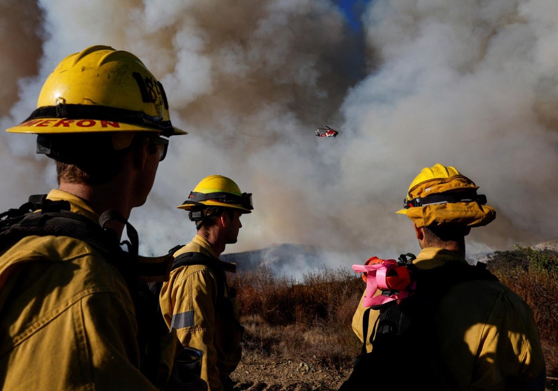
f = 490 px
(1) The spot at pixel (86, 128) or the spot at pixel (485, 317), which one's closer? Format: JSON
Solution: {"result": "spot at pixel (86, 128)"}
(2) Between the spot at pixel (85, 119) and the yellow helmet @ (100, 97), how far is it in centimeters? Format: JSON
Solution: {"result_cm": 4.7}
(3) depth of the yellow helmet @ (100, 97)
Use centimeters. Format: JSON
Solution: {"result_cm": 83.1}
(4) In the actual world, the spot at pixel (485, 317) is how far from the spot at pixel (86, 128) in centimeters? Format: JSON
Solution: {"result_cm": 79.0}
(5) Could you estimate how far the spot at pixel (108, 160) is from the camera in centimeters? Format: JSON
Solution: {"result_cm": 80.7}
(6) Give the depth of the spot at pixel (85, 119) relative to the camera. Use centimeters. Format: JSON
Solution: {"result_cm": 81.4}
